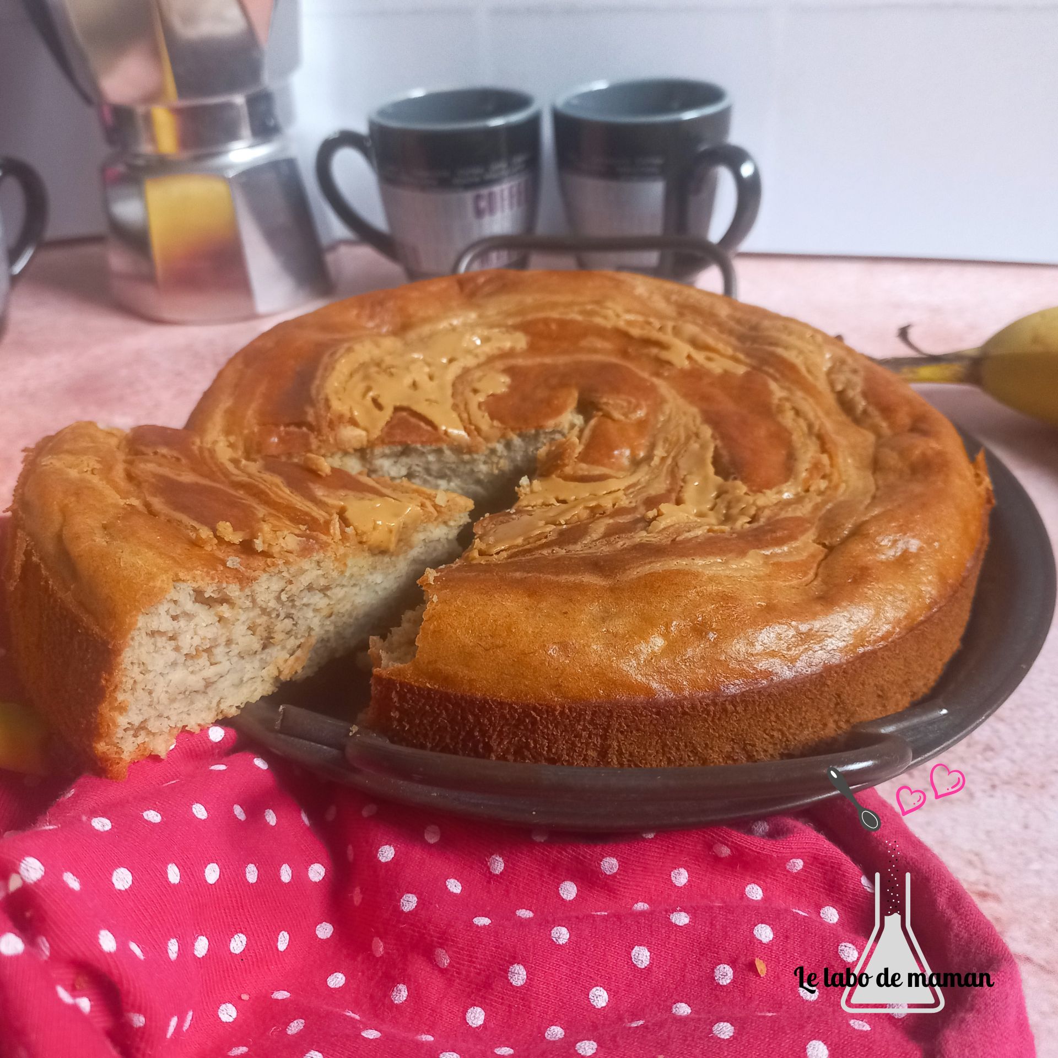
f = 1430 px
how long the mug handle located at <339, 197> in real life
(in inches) 2.2
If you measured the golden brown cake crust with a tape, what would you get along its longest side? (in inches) 8.2
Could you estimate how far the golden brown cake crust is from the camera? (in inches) 14.9
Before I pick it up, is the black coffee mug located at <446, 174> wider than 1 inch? Yes.
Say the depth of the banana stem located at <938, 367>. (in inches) 18.7
